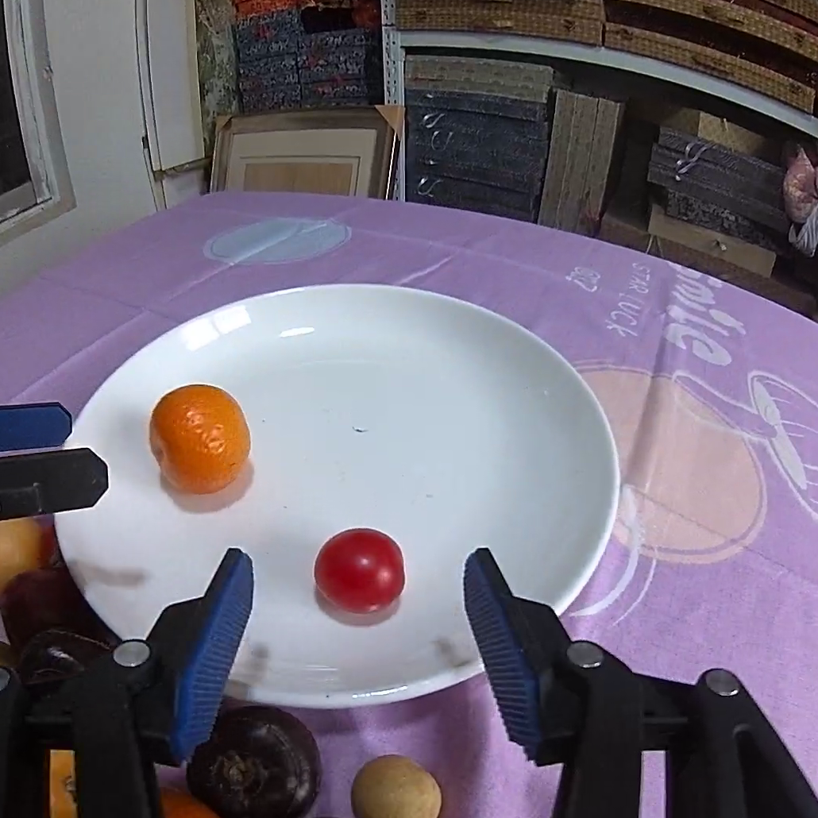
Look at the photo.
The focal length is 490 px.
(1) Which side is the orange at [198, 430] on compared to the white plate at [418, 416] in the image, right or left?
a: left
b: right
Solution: a
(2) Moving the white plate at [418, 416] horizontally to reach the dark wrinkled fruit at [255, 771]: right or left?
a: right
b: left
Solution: b
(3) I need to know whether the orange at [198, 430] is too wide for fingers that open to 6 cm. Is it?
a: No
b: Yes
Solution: a
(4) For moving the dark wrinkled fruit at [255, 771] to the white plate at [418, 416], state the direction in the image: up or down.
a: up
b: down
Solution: a
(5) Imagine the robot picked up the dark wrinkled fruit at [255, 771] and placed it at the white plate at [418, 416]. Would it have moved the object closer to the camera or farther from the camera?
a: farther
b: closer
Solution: a
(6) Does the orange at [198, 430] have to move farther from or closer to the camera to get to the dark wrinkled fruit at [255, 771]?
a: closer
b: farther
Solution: a
